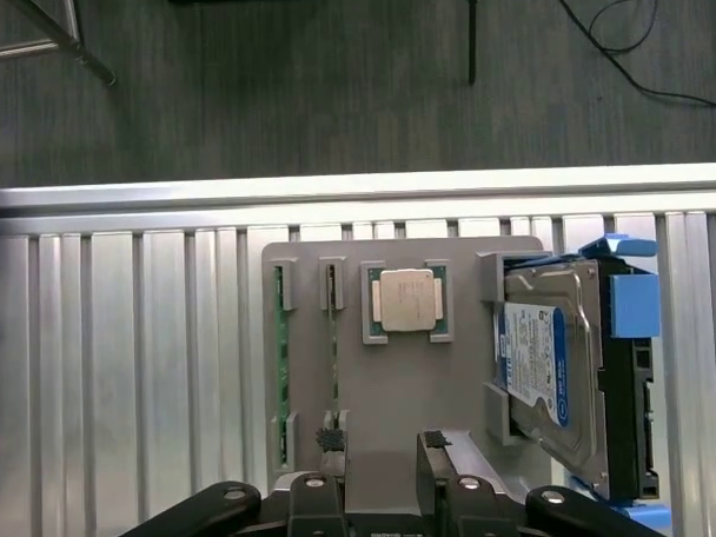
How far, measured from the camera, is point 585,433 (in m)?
0.203

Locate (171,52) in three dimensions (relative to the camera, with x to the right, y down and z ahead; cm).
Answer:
(-49.5, -57.3, 122.4)

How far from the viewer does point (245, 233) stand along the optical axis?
356mm

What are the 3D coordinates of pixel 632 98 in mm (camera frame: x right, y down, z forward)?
(734, -455, 1226)

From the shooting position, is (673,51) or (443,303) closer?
(443,303)

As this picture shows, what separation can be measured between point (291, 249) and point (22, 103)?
4.194ft

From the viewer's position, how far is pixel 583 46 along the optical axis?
1.235 m

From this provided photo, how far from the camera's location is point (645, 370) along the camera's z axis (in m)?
0.192

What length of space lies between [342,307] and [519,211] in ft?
0.510

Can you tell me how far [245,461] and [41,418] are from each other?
15.7cm

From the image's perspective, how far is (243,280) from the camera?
0.352 m

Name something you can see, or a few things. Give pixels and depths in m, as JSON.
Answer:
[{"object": "slatted tabletop", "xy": [125, 372], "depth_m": 0.345}, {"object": "grey holder tray", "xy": [372, 383], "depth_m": 0.337}, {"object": "ram", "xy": [335, 360], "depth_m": 0.335}]

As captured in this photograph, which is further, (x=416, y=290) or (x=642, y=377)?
(x=416, y=290)

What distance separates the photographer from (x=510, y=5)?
124.2cm

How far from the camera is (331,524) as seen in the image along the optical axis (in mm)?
89

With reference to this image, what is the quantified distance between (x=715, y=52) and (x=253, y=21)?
1243mm

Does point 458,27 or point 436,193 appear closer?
point 436,193

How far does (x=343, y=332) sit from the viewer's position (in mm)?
339
